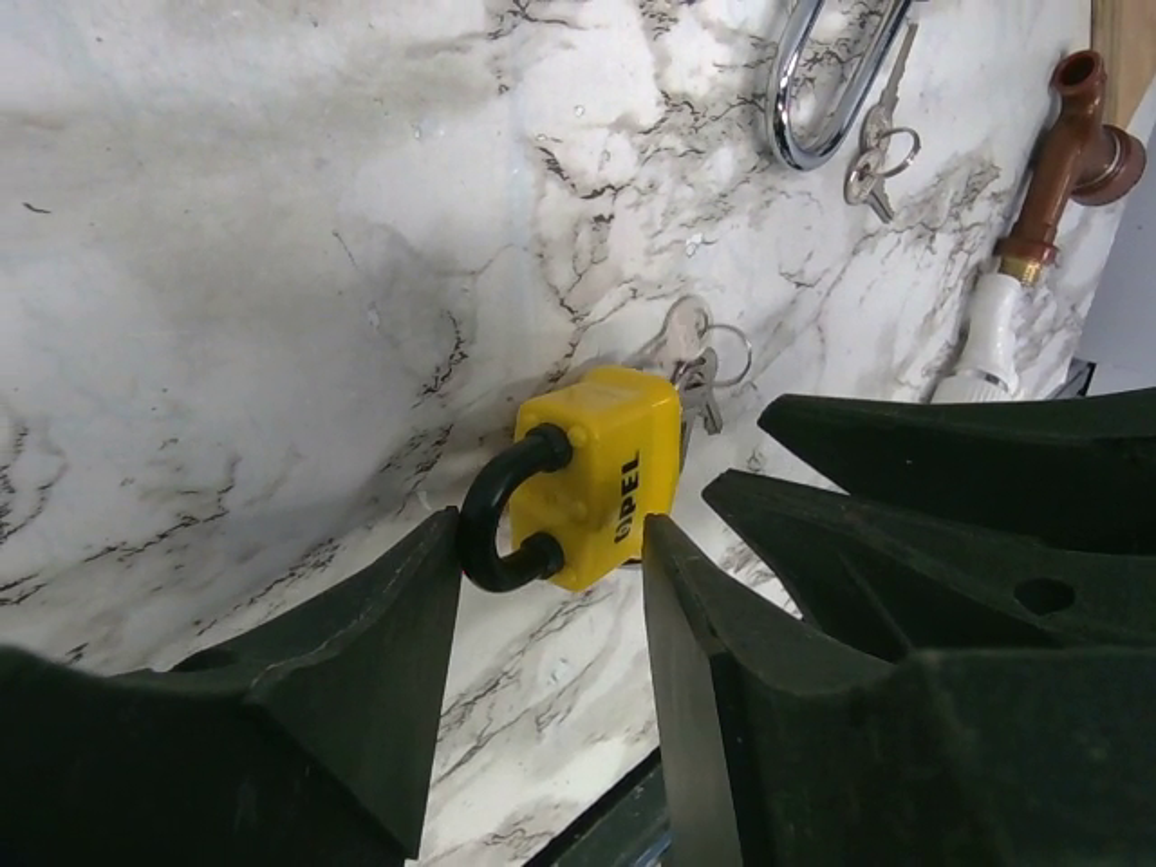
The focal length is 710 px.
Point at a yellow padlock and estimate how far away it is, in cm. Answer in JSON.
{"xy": [587, 468], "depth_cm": 15.4}
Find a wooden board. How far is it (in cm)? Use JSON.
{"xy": [1126, 67], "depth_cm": 37.4}
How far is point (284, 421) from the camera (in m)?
0.134
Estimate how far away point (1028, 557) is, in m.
0.137
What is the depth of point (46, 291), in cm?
10.2
